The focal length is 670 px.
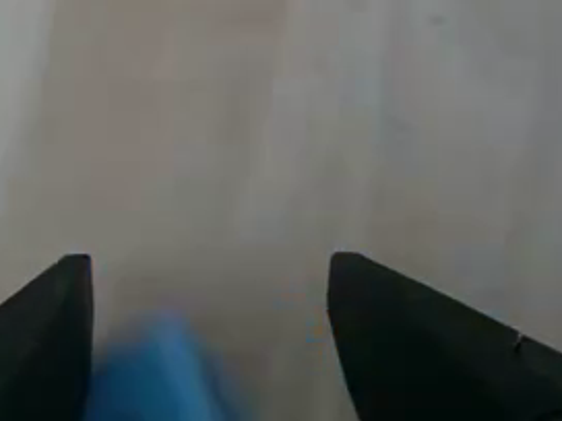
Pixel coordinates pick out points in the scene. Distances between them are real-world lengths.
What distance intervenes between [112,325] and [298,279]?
0.034m

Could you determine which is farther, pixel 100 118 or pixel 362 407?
pixel 100 118

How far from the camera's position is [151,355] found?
0.119m

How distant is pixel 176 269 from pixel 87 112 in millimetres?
34

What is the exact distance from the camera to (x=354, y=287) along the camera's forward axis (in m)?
0.099

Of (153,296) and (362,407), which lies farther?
(153,296)

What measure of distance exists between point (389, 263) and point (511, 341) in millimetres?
40

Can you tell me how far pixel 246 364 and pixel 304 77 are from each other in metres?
0.052

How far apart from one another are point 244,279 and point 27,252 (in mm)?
41

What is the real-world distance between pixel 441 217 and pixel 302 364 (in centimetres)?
3.4

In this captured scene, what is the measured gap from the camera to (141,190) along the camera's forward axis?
0.121 meters

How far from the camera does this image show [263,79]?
122mm

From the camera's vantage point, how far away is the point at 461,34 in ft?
0.401

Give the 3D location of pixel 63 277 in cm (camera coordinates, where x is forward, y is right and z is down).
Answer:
(9.2, -3.1, 1.0)

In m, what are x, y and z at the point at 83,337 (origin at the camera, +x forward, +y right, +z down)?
(0.091, -0.027, 0.018)

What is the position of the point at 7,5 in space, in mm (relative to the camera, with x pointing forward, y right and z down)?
(124, -54, -41)

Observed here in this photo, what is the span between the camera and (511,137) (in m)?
0.121

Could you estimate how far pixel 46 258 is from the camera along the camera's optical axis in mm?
120

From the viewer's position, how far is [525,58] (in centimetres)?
12.2

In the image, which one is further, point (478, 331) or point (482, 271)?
point (482, 271)

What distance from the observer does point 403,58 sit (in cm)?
12.2
